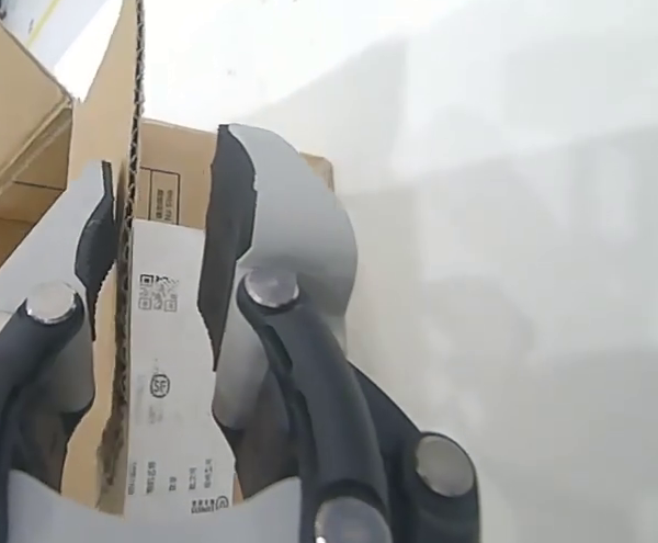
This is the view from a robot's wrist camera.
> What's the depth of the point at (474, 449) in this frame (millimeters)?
Approximately 253 millimetres.
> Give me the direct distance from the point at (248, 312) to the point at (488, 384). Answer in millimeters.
Approximately 184 millimetres.
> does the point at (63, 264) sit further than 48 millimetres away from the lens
Yes.
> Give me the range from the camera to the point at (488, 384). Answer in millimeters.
Approximately 249 millimetres.
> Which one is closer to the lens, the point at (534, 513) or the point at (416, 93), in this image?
The point at (534, 513).
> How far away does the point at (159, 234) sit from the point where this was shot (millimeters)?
Approximately 234 millimetres.
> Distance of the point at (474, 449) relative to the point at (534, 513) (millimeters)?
Approximately 30 millimetres.
